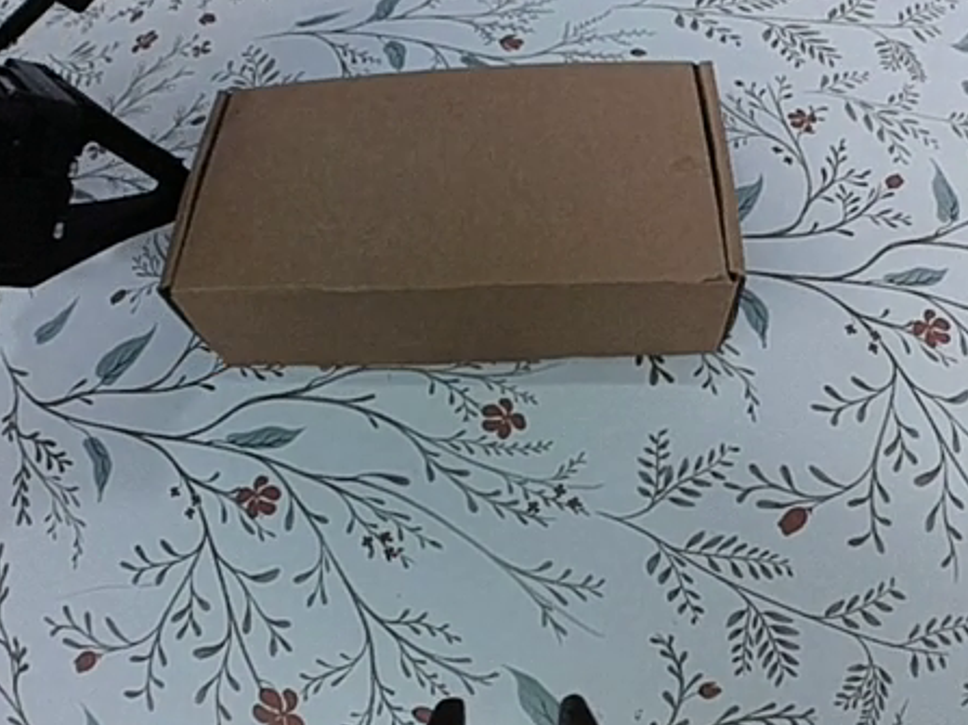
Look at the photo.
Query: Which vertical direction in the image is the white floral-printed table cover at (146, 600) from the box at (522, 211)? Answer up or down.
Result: down
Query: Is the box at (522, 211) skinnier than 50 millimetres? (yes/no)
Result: No.
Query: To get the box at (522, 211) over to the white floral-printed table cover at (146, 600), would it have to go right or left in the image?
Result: left
